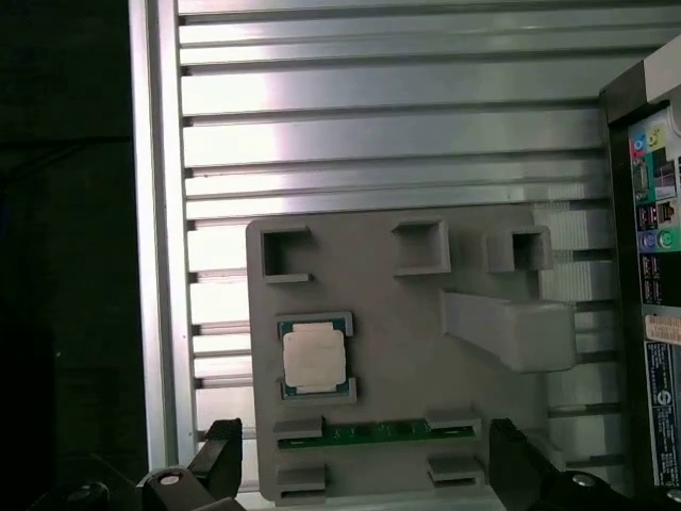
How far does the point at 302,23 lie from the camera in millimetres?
328

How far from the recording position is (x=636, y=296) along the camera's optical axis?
30.8 centimetres

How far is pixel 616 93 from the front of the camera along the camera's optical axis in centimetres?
30.0

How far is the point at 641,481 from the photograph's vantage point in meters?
0.31

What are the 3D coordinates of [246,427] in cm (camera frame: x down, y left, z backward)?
(12.6, 6.9, -31.6)

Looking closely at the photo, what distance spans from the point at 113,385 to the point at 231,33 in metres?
1.10

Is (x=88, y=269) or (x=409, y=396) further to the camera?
(x=88, y=269)

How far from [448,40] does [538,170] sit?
12.4cm

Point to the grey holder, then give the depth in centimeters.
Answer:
(426, 352), 31.5 centimeters

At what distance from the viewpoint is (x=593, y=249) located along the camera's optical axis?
32.8 centimetres

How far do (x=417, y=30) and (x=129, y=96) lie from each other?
1084mm

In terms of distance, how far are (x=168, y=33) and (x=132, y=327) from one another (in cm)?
99.9

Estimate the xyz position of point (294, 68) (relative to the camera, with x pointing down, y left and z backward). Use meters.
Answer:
(-0.149, 0.034, -0.327)

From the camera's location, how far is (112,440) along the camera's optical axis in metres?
1.14

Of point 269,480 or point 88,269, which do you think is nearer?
point 269,480

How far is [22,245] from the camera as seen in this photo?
3.770 ft

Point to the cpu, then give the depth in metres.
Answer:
(314,357), 0.298 metres

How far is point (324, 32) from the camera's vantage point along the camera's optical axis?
1.075 ft
